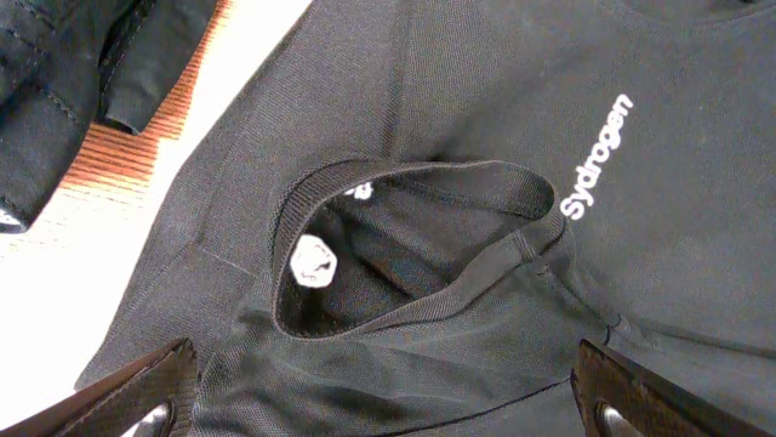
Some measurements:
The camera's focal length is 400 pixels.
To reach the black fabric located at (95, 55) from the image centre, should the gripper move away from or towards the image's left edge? towards
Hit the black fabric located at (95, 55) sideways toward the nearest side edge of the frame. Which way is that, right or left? left
